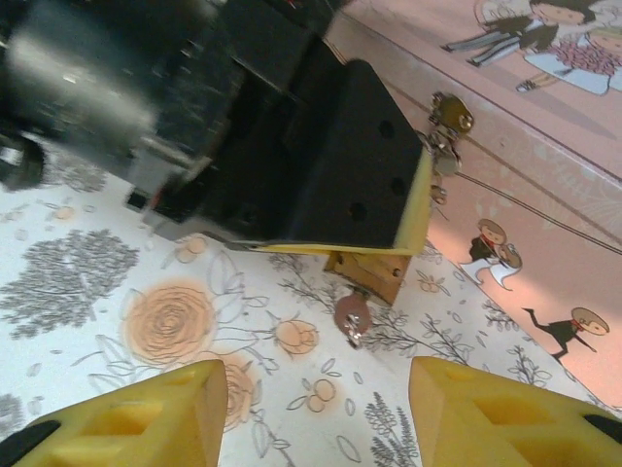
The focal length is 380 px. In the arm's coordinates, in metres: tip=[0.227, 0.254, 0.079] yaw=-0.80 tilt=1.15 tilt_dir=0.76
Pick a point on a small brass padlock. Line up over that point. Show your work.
Small brass padlock: at (369, 270)
Spot straight below the gripper: (313, 440)
Error right in the image ≈ 0.020 m
Error up in the image ≈ 0.045 m
Image right, in the arm's axes = (cos(yaw), sin(yaw)) = (cos(-0.80), sin(-0.80)) = (0.697, -0.717)
Image up, in the arm's axes = (-sin(yaw), cos(yaw)) = (0.717, 0.697)
Move = error right · image right + error up · image up = 0.020 · (0.697, -0.717) + 0.045 · (0.717, 0.697) = (0.046, 0.017) m
Goal = tip + move = (0.227, 0.254) + (0.046, 0.017) = (0.273, 0.271) m
Distance to move = √(0.046² + 0.017²) = 0.049 m
Lined up to begin with (within 0.02 m)? 0.049 ≥ 0.02, so no
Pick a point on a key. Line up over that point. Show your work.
Key: at (352, 317)
Spot straight below the gripper: (313, 440)
Error right in the image ≈ 0.014 m
Error up in the image ≈ 0.033 m
Image right, in the arm's axes = (cos(yaw), sin(yaw)) = (cos(-0.80), sin(-0.80)) = (0.697, -0.717)
Image up, in the arm's axes = (-sin(yaw), cos(yaw)) = (0.717, 0.697)
Move = error right · image right + error up · image up = 0.014 · (0.697, -0.717) + 0.033 · (0.717, 0.697) = (0.033, 0.013) m
Goal = tip + move = (0.227, 0.254) + (0.033, 0.013) = (0.260, 0.267) m
Distance to move = √(0.033² + 0.013²) = 0.035 m
Lined up to begin with (within 0.02 m)? 0.035 ≥ 0.02, so no
